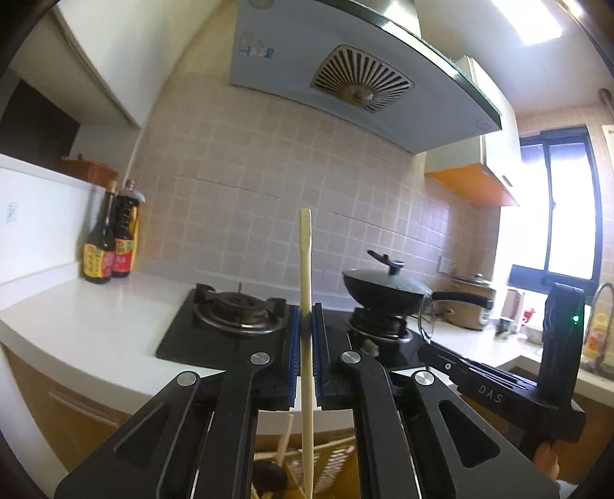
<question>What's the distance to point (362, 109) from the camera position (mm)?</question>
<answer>Around 815 millimeters.</answer>
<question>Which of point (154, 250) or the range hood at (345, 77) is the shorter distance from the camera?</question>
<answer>The range hood at (345, 77), by the look of it.</answer>
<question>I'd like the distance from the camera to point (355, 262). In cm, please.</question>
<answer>95.4 centimeters, roughly.</answer>
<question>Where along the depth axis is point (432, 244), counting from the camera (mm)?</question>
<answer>Approximately 1088 millimeters.</answer>
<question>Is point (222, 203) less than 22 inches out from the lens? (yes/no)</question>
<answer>no</answer>
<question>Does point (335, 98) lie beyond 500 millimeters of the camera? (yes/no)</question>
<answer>yes</answer>
